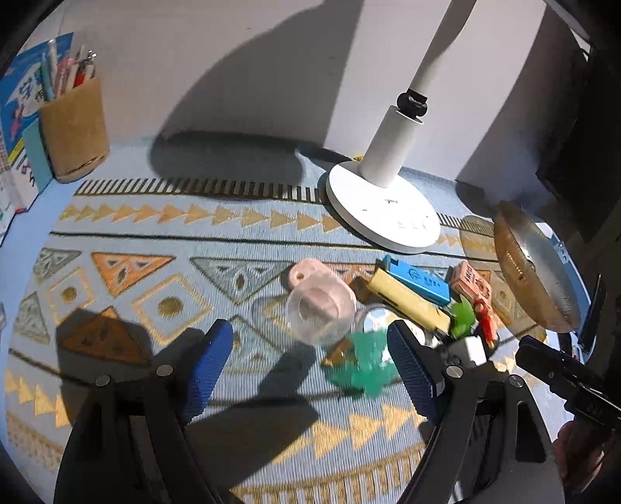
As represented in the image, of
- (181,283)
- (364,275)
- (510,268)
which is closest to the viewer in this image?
(181,283)

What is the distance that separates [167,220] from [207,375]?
0.535ft

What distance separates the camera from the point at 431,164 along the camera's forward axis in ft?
1.153

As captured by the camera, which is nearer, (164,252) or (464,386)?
(464,386)

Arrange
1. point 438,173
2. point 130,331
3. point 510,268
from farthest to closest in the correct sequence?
point 438,173
point 510,268
point 130,331

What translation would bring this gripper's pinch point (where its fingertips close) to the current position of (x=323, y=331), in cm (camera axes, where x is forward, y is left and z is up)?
(3.7, -1.2, -1.8)

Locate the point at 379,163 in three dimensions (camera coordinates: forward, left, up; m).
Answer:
(0.264, -0.087, 0.115)

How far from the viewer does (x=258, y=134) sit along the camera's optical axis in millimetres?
290

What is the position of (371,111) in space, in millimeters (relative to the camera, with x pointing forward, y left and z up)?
(275, -88, 204)

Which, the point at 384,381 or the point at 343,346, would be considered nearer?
the point at 384,381

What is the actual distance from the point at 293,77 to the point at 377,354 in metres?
0.304

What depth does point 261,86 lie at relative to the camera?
0.234 meters

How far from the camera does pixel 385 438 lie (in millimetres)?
125

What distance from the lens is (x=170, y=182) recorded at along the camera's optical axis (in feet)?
0.719

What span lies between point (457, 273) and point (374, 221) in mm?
116

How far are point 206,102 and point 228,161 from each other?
0.092 m

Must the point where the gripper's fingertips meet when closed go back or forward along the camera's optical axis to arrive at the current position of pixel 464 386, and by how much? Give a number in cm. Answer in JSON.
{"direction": "back", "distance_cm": 7.0}

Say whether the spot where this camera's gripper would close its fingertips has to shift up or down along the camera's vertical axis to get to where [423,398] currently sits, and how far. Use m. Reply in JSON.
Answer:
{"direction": "down", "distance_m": 0.017}

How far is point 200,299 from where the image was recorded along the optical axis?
15.7 cm

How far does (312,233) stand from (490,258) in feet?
0.994

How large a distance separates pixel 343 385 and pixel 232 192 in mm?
205

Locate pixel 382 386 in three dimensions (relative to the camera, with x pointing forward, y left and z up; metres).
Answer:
(0.138, -0.050, -0.086)

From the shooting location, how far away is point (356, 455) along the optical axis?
0.114 m

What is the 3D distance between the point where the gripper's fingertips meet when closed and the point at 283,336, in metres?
0.037

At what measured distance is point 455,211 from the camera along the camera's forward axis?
35.6cm

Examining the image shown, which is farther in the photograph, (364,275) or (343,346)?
(364,275)

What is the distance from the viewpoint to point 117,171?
0.682 ft
